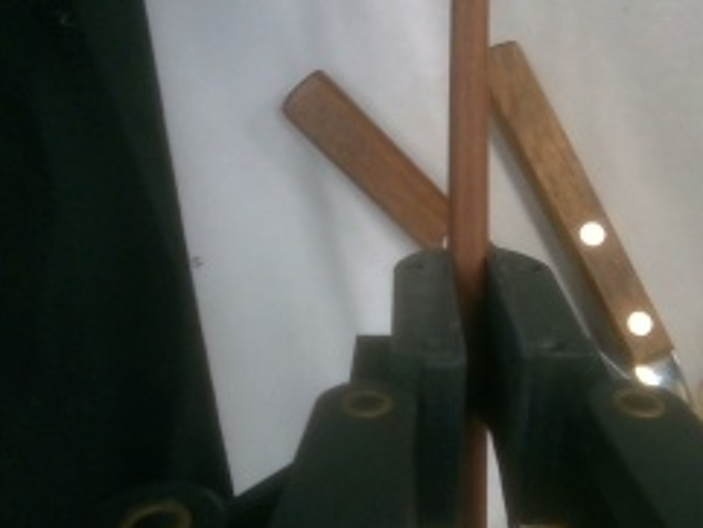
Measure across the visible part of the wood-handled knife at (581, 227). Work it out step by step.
Physical size ≈ 1.4 cm
Endpoints: (561, 238), (605, 215)
Size in pixels = √((605 − 561)² + (238 − 215)²) = 50 px
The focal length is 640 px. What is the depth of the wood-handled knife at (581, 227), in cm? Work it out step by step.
Depth = focal length × physical size / size in pixels = 640 × 1.4 / 50 = 17.9 cm
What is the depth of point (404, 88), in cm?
18.6
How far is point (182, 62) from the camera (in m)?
0.182
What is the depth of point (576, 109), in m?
0.190
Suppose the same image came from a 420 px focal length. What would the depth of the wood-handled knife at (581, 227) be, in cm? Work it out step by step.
Depth = focal length × physical size / size in pixels = 420 × 1.4 / 50 = 11.8 cm
